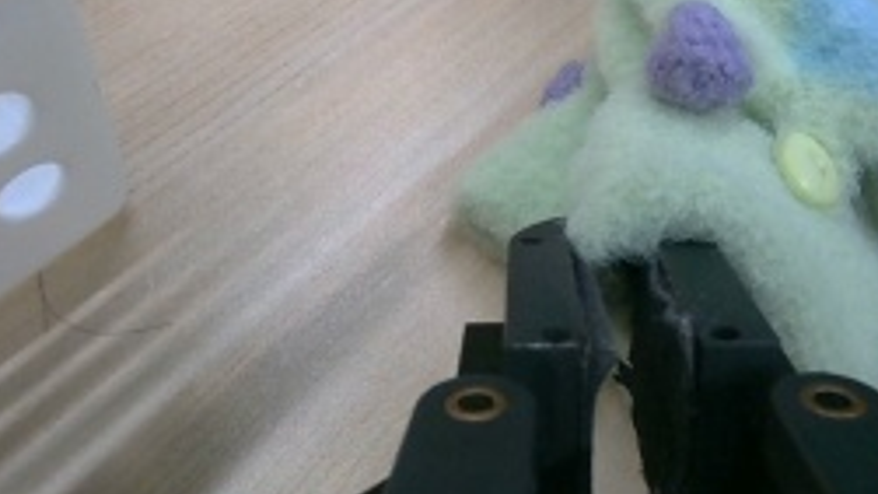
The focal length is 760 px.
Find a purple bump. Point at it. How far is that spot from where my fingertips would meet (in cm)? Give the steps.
Where the fingertips would meet: at (610, 278), depth ≈ 11.4 cm
Purple bump: at (697, 57), depth ≈ 9.3 cm
Forward = object depth − fingertip depth = 9.3 − 11.4 = -2.1 cm
Right of the fingertips ≈ 0.9 cm
Down from the fingertips ≈ -2.8 cm
Straight-line distance = √(forward² + right² + down²) = √((-2.1)² + 0.9² + (-2.8)²) = 3.6 cm
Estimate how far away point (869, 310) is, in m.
0.098
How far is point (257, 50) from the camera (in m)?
0.145
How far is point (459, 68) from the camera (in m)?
0.157
